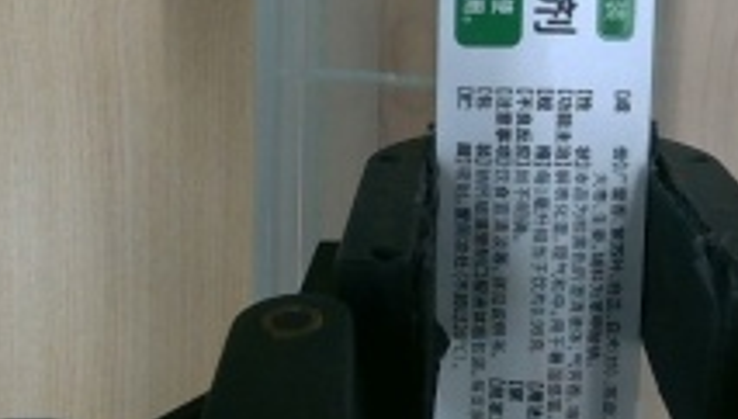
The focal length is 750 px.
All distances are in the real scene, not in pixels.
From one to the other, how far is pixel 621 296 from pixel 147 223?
0.146 metres

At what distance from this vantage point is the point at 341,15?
19.5 centimetres

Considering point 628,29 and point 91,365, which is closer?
point 628,29

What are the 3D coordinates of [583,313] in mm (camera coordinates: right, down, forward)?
(28, 13, 96)

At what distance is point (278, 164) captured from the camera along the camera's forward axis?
8.3 centimetres

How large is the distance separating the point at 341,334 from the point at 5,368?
0.577 ft

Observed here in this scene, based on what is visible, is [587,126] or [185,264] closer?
[587,126]

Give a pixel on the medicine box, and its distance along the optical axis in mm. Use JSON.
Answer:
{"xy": [552, 84], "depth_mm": 92}

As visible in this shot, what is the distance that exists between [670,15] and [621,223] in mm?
117

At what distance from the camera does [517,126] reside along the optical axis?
0.306 feet

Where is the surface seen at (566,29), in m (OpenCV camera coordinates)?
(0.025, -0.022, 0.090)

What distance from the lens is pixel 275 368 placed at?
2.67 inches

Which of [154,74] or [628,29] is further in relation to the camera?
[154,74]

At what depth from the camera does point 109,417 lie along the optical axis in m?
0.217

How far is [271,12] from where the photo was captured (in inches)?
3.98

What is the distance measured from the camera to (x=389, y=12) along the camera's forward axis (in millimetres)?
194

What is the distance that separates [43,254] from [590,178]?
0.165 metres

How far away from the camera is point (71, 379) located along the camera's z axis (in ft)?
0.711
